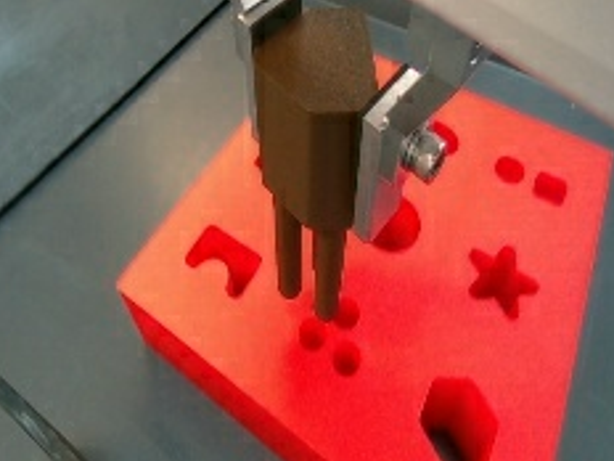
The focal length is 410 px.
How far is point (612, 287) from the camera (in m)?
0.278
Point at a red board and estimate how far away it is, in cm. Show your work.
Position in the image: (461, 329)
Edge pixels: (124, 274), (573, 364)
Size in the image = √((573 − 124)² + (364 − 274)²) = 458 px
Physical size ≈ 24.2 cm
Depth = focal length × physical size ÷ size in the image = 410 × 24.2 ÷ 458 = 21.7 cm
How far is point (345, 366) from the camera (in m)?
0.218
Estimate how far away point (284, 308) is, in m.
0.224
